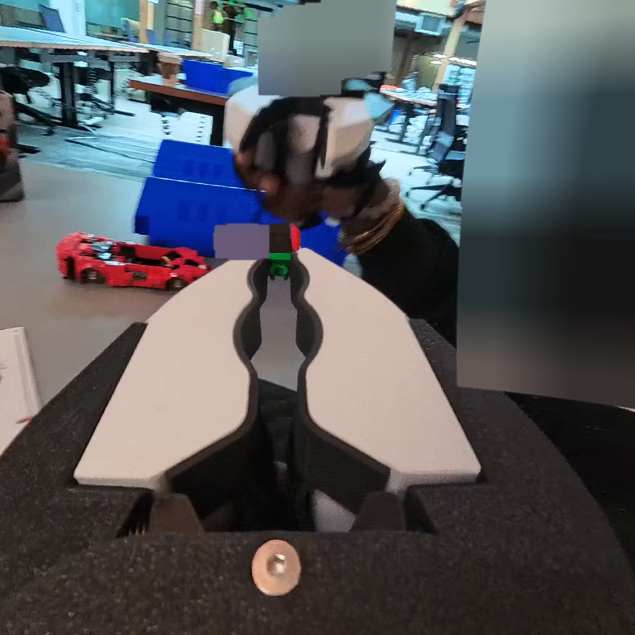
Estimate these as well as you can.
Question: Is the point at (13, 312) farther from the camera than the part-built red Lego car at (129, 261)?
Answer: Nope

Question: Is the point at (267, 469) farther from the camera than the point at (485, 557)?
Answer: Yep

Question: Is the point at (75, 471) farther from the camera than the point at (344, 287)?
Answer: Nope

Question: Is the point at (92, 61) farther from the camera than the point at (426, 413)?
Answer: Yep

Question: How far off is the point at (75, 471) from the part-built red Lego car at (129, 261)? (Unit: inches) No need to be exact. Digits only.
Answer: 17

Question: Measure the point at (267, 469) to the point at (344, 287), straight line. (Unit: inches) No need to be exact. Digits only.
Answer: 7

